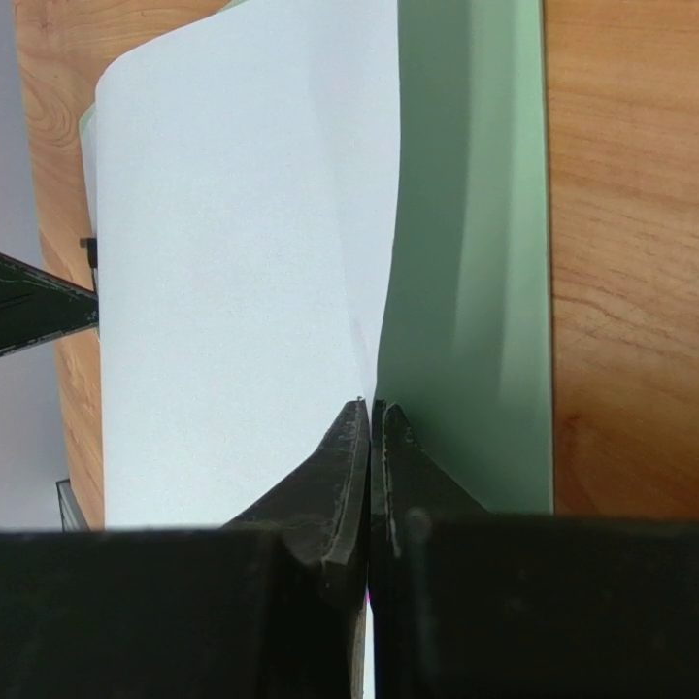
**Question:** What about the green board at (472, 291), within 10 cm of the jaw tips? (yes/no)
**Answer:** Yes.

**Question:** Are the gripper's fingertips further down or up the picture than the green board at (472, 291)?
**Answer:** Down.

